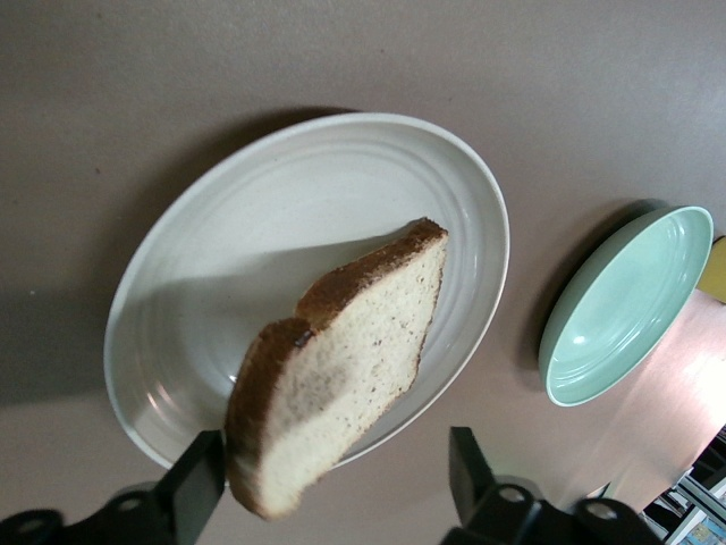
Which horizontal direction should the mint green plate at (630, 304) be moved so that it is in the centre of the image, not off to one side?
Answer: left
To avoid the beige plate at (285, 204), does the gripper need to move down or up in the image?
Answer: down
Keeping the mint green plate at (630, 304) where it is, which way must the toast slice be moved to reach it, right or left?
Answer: right
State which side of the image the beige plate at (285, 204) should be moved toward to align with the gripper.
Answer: right
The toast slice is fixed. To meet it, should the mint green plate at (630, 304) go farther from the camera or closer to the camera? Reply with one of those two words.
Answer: closer
